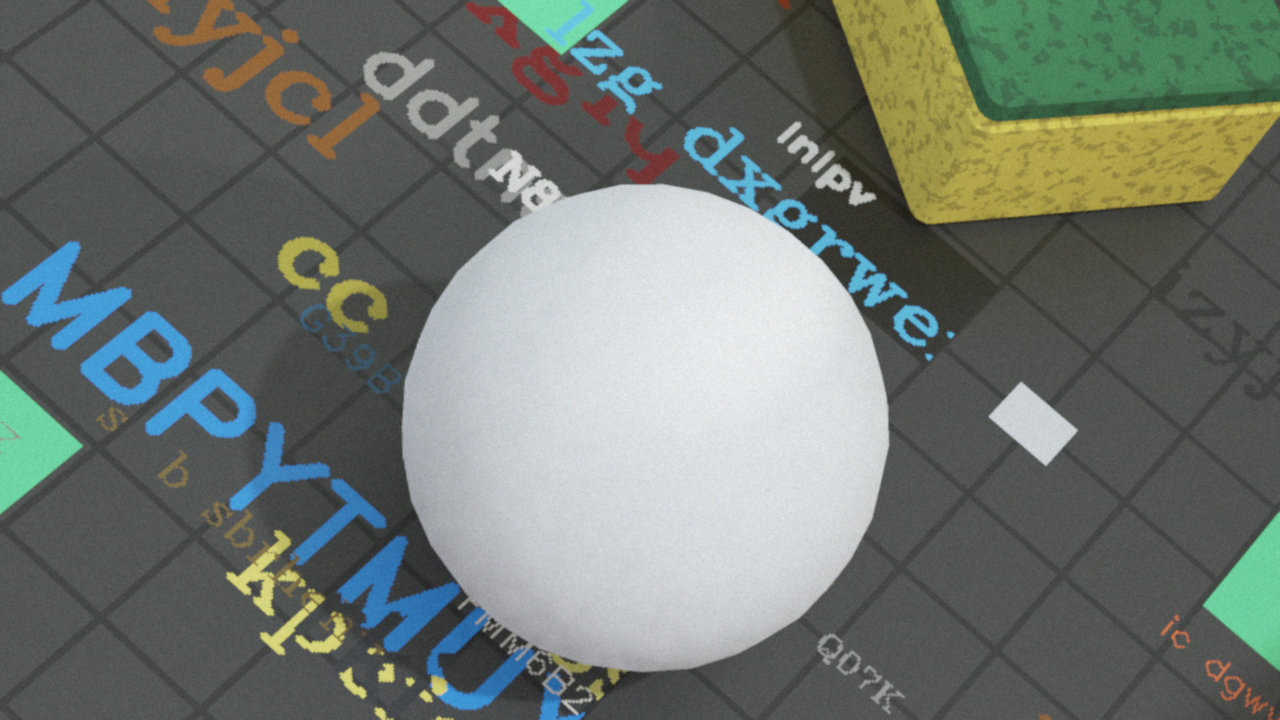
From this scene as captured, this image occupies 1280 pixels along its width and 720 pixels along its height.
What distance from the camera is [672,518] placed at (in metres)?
0.382

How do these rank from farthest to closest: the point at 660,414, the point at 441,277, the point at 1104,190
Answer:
the point at 1104,190, the point at 441,277, the point at 660,414

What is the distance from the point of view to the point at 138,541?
0.420 metres

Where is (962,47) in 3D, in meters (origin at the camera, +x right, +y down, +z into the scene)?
(0.050, -0.049, 0.468)

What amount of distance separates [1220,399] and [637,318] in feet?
0.468

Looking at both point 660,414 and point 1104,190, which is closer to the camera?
point 660,414

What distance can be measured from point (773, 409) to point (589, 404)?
24 mm

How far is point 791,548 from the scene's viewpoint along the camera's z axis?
0.391m

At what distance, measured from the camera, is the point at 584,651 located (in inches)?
15.79

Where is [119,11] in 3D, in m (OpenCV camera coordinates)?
(-0.081, -0.054, 0.466)

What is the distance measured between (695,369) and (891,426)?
9.2 cm

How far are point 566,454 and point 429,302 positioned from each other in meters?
0.079

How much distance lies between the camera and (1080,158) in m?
0.483

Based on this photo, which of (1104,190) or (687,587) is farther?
(1104,190)

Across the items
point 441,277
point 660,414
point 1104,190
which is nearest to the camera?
point 660,414

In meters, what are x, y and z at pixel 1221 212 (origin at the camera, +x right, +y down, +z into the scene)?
(0.099, -0.025, 0.511)

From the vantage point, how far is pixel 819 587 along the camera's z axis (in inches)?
15.85

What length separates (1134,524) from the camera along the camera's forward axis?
472mm

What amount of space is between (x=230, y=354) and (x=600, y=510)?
0.269 feet

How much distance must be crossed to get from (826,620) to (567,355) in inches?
3.25

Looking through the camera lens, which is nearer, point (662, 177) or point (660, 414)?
point (660, 414)

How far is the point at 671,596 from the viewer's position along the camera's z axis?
38.8 cm

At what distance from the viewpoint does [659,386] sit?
38.1 cm
